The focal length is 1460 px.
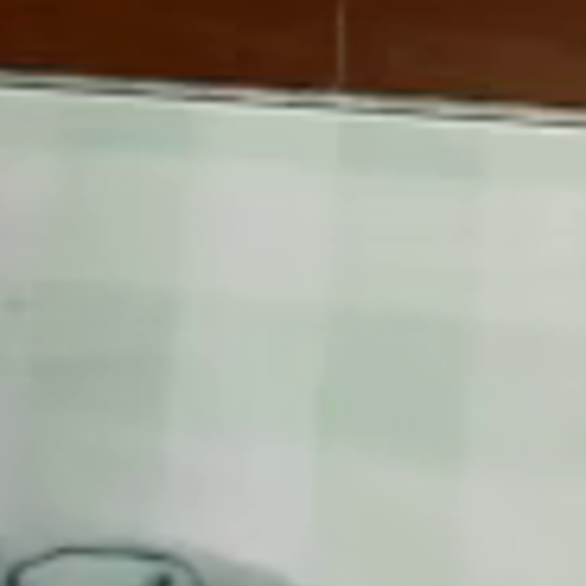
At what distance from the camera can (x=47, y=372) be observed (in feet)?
1.29

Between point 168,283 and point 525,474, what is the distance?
10.6 cm

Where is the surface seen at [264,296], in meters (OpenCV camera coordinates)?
(-0.008, 0.001, 0.401)

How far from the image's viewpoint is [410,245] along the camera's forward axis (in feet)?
1.34

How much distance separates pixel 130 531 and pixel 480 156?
0.14 meters

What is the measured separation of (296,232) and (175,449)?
68mm

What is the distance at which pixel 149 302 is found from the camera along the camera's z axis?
39.8cm

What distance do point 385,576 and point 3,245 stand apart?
0.14 metres

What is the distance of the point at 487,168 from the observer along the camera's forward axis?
0.42m

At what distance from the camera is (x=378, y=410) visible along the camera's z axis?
1.296 ft

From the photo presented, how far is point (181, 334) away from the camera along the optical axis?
15.61 inches

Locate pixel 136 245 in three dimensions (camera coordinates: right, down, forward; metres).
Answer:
(-0.043, -0.013, 0.401)

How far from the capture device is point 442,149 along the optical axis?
0.42 metres

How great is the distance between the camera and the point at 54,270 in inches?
15.65

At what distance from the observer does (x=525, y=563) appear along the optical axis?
38.6 cm

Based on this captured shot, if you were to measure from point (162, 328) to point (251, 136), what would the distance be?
2.37 inches

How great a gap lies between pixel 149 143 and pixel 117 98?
1.6 cm

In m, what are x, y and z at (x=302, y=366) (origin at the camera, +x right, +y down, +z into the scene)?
(0.002, 0.020, 0.397)
